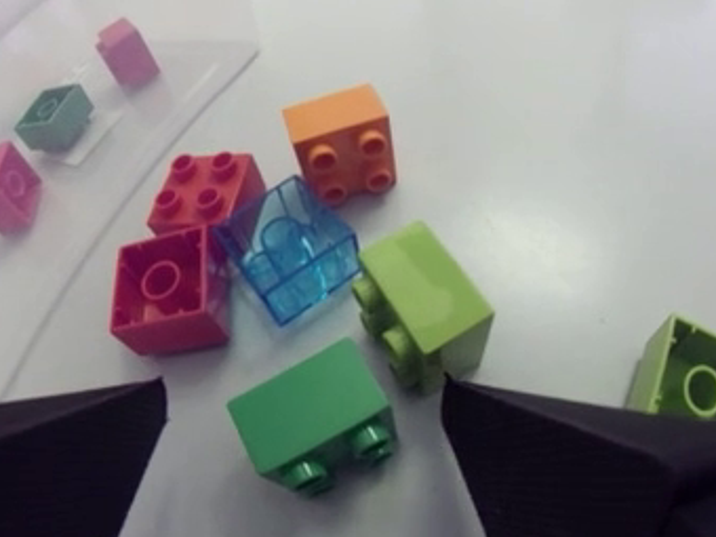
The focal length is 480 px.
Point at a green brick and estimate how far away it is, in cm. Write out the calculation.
Pixel: (314, 426)
Edges: (250, 460), (380, 390)
Size in the image = sqrt((380 - 250)**2 + (460 - 390)**2) = 148 px
Physical size ~ 3.1 cm
Depth = focal length * physical size / size in the image = 480 * 3.1 / 148 = 10.1 cm
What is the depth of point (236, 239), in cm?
14.3
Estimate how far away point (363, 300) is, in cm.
11.3
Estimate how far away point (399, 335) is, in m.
0.106
